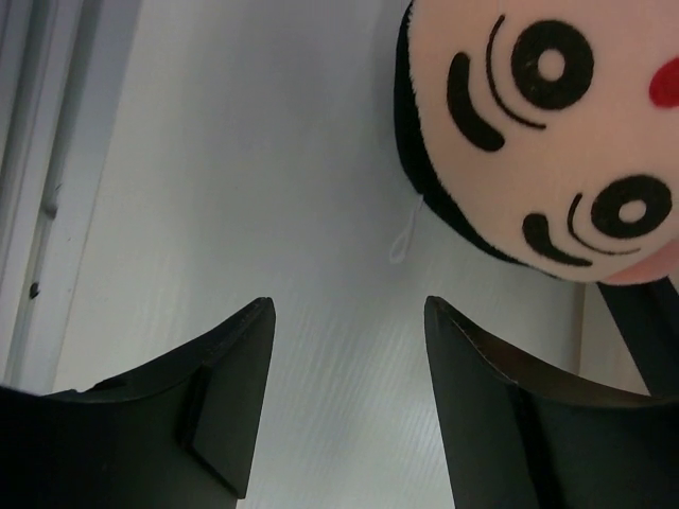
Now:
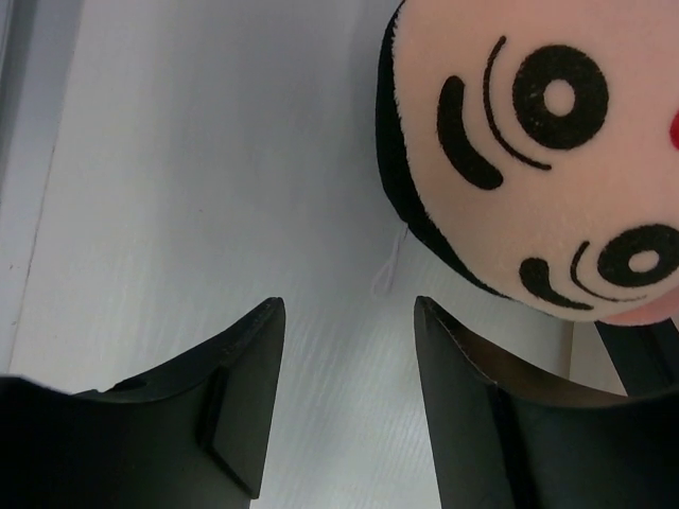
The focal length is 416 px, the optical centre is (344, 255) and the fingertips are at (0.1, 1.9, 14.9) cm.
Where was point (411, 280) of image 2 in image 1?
[426, 255]
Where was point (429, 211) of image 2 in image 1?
[441, 178]
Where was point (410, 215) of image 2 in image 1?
[424, 186]
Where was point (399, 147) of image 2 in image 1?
[414, 121]
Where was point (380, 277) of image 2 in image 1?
[398, 242]
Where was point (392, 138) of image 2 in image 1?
[407, 113]
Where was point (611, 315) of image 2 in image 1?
[611, 275]
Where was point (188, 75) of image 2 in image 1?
[228, 67]
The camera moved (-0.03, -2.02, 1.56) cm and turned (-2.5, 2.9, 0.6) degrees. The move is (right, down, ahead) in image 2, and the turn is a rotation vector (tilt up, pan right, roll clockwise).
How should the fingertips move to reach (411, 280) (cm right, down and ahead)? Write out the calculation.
In image 1: (426, 255)
Lens distortion: small
Without the rotation = (426, 255) rotated by (2.5, -2.9, -0.6) degrees = (404, 236)
Shift in y = 236 - 280 = -44 px
Pixels from centre = 236 - 255 = -19 px
Depth = (focal length · move down - pixels from centre · move ahead) / shift = (416 · (-2.02) - (-19) · 1.56) / (-44) = (-840.32 - (-29.64)) / (-44) = -810.68 / (-44) = 18.4 cm
Right of the camera = (x - centre x) · depth / focal length = (411 - 344) · 18.4 / 416 = 3.0 cm
Down from the camera = (y - centre y) · depth / focal length = (280 - 255) · 18.4 / 416 = 1.1 cm
Offset = (right, down, depth) - fingertips = (3.0, 1.1, 18.4) - (0.1, 1.9, 14.9) = (2.9, -0.8, 3.5) cm
If I closed now, would that point be between the fingertips? no
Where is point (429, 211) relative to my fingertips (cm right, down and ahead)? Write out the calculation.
In image 1: (441, 178)
Lens distortion: small
Without the rotation = (441, 178) rotated by (2.5, -2.9, -0.6) degrees = (419, 159)
Shift in y = 159 - 211 = -52 px
Pixels from centre = 159 - 255 = -96 px
Depth = (focal length · move down - pixels from centre · move ahead) / shift = (416 · (-2.02) - (-96) · 1.56) / (-52) = (-840.32 - (-149.76)) / (-52) = -690.56 / (-52) = 13.3 cm
Right of the camera = (x - centre x) · depth / focal length = (429 - 344) · 13.3 / 416 = 2.7 cm
Down from the camera = (y - centre y) · depth / focal length = (211 - 255) · 13.3 / 416 = -1.4 cm
Offset = (right, down, depth) - fingertips = (2.7, -1.4, 13.3) - (0.1, 1.9, 14.9) = (2.6, -3.3, -1.6) cm
If I closed now, would that point be between the fingertips? no
